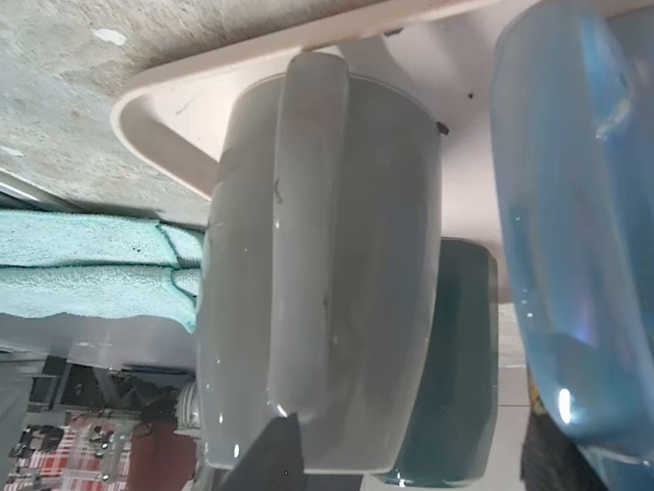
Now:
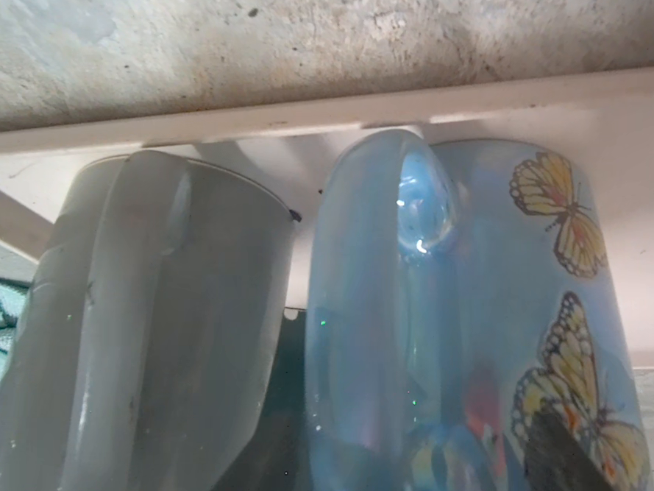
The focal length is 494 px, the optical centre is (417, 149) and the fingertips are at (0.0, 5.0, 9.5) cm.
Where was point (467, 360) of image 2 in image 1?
out of view
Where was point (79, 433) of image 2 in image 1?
[280, 330]
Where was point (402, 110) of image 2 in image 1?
out of view
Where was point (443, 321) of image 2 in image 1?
[630, 213]
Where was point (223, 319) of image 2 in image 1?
[391, 230]
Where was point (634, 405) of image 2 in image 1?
out of view
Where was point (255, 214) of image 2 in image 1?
[407, 127]
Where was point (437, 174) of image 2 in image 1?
[610, 47]
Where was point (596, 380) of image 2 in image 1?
out of view
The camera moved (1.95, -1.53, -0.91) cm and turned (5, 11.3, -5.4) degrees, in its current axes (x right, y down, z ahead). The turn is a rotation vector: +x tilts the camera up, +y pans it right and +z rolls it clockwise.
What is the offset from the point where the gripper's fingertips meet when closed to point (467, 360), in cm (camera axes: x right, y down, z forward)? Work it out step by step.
Match in image 1: out of view, so can't triangulate
Estimated depth ~ 11.0 cm
Right of the camera ~ 1.1 cm
Down from the camera ~ 4.4 cm
Offset = (right, down, depth) - fingertips = (1.1, 4.4, 11.0) - (0.0, 5.0, 9.5) = (1.1, -0.6, 1.5) cm
Between the fingers? no
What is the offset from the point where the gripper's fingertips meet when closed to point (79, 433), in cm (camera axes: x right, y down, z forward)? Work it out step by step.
Match in image 1: (280, 330)
Lens distortion: small
Without the rotation = (280, 330) rotated by (-5, -11.3, 5.4) degrees = (138, 378)
Shift in x = 138 - 79 = 59 px
Pixels from centre = 138 - 417 = -279 px
Depth = (focal length * move right - pixels from centre * move ahead) / shift = (494 * 1.95 - (-279) * (-0.91)) / 59 = (963.3 - 253.89) / 59 = 709.41 / 59 = 12.0 cm
Right of the camera ~ -8.2 cm
Down from the camera ~ 6.4 cm
Offset = (right, down, depth) - fingertips = (-8.2, 6.4, 12.0) - (0.0, 5.0, 9.5) = (-8.2, 1.4, 2.5) cm
Between the fingers? no
